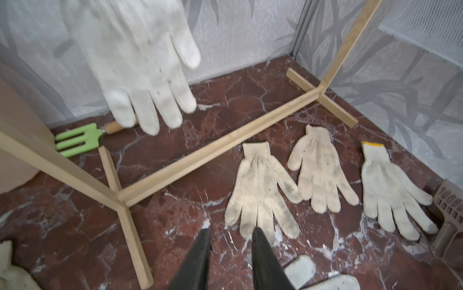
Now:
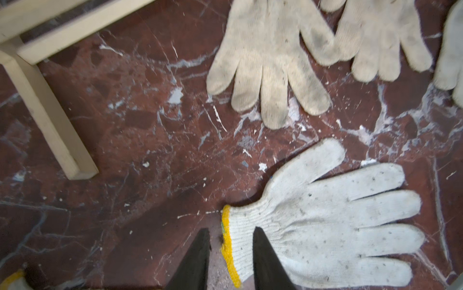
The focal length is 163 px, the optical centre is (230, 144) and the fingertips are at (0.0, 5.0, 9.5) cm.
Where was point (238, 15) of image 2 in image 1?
[242, 175]
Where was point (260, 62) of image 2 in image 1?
[256, 202]
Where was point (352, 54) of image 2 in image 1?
[309, 197]
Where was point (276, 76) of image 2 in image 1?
[265, 211]
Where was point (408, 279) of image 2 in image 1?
out of view
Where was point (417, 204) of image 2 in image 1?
out of view
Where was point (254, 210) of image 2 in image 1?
out of view
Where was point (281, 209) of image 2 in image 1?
out of view
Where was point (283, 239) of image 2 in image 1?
out of view
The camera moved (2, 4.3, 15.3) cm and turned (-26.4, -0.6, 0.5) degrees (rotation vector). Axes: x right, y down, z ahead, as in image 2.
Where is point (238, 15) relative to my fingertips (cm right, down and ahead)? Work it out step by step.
Same point in image 1: (242, 175)
Lens distortion: small, but non-square pixels can throw off triangulation
Estimated depth ~ 19.7 cm
Right of the camera ~ 1.0 cm
Down from the camera ~ -14.6 cm
Offset = (right, down, depth) - fingertips = (1.0, -14.6, 19.7) - (0.0, 5.0, 9.5) = (1.0, -19.6, 10.2) cm
Would closing now pinch that exact spot? no
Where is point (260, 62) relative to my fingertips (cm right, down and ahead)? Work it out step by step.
Same point in image 1: (256, 202)
Lens distortion: small, but non-square pixels can throw off triangulation
Estimated depth ~ 19.3 cm
Right of the camera ~ 3.6 cm
Down from the camera ~ -9.1 cm
Offset = (right, down, depth) - fingertips = (3.6, -9.1, 19.3) - (0.0, 5.0, 9.5) = (3.6, -14.1, 9.8) cm
Would closing now pinch that exact spot? no
